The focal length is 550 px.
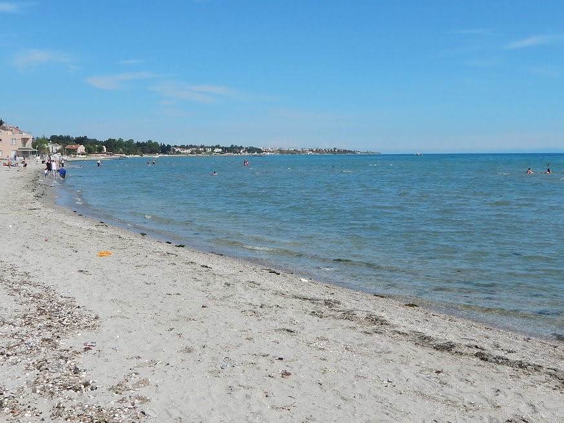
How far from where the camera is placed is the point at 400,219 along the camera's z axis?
84.9 ft

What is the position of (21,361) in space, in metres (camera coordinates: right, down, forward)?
(-3.19, 1.83, 6.54)

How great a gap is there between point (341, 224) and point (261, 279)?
1187cm

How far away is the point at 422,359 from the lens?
796cm

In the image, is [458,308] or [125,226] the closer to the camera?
[458,308]

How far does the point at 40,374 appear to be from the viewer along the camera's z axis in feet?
20.4

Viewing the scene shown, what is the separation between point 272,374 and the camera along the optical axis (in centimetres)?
689

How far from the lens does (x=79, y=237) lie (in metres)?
17.9

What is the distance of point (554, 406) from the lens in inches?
260

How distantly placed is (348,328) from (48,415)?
5.23m

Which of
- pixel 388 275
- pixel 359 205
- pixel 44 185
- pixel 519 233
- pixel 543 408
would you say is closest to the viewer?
pixel 543 408

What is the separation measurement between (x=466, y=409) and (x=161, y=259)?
387 inches

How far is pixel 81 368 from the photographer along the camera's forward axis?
21.3ft

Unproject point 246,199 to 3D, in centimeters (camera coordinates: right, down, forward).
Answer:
(-257, -81, 3834)

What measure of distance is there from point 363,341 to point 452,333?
1879 millimetres

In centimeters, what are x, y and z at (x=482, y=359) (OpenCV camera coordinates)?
(288, 214, 817)

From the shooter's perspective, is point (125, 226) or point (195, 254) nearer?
point (195, 254)

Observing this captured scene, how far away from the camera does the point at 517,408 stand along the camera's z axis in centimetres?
648

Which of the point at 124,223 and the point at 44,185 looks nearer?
the point at 124,223

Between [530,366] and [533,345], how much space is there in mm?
1400

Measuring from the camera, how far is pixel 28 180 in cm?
5378

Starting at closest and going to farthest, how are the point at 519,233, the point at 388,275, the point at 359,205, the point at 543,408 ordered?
the point at 543,408 → the point at 388,275 → the point at 519,233 → the point at 359,205

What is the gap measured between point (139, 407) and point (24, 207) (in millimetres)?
24877
